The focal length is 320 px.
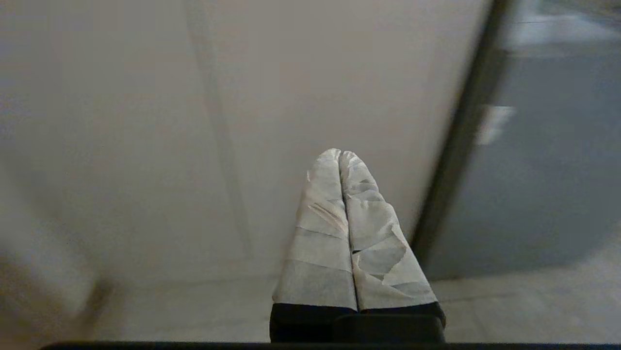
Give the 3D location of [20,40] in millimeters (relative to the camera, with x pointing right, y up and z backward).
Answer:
(-508, 242, -549)

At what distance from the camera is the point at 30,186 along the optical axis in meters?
0.777

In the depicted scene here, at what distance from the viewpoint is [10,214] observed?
0.770 m

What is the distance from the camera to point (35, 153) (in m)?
0.711

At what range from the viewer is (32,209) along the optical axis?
0.828 m

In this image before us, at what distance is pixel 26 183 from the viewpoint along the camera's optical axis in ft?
2.526

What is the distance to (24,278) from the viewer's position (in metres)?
0.792

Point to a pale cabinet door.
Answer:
(145,121)

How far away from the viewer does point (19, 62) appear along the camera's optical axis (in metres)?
0.574

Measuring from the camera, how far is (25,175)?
2.473 feet
